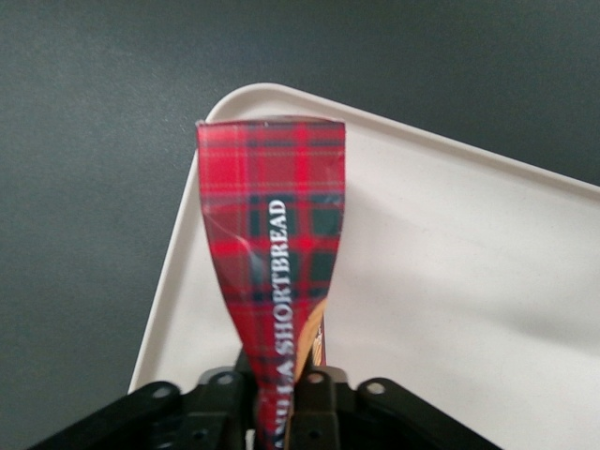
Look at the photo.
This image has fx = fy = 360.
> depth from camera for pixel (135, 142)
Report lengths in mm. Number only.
193
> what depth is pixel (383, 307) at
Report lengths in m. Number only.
0.203
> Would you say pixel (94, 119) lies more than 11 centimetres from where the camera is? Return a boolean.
true
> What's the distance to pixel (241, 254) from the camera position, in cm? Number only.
9.5
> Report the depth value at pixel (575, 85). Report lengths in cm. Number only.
20.6
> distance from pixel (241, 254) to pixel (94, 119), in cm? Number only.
14.9
